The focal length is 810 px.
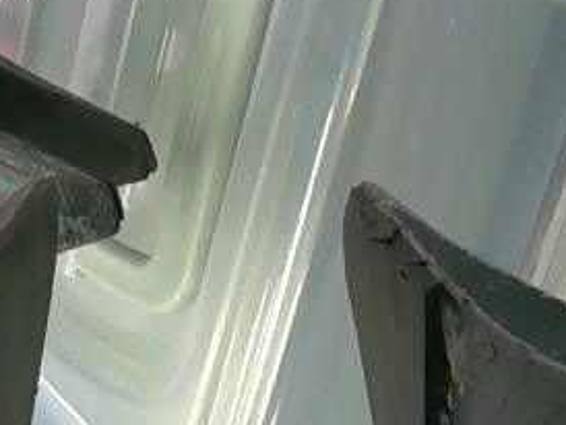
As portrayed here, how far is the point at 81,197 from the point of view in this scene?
0.565 feet

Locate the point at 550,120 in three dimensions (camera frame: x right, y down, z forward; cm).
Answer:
(8.0, -2.8, 25.1)

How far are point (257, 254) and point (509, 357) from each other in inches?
5.77

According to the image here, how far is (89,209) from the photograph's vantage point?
17.3cm

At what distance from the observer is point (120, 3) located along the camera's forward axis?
9.08 inches

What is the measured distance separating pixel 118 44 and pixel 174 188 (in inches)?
1.86

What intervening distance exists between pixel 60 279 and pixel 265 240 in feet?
0.25

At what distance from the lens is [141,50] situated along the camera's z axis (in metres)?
0.23

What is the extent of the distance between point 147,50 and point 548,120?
122 mm

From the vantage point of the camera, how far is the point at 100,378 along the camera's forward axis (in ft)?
0.81

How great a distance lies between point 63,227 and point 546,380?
0.13 m

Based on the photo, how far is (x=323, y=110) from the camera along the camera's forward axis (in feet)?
0.70

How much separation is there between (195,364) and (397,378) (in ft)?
0.40

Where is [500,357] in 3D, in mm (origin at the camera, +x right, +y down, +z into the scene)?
(19, 13, 77)

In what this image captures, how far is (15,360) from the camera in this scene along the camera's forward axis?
0.12 meters

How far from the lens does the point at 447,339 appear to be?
91mm

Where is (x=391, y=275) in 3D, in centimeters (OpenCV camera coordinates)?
(1.4, 0.8, 11.4)

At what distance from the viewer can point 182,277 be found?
224mm
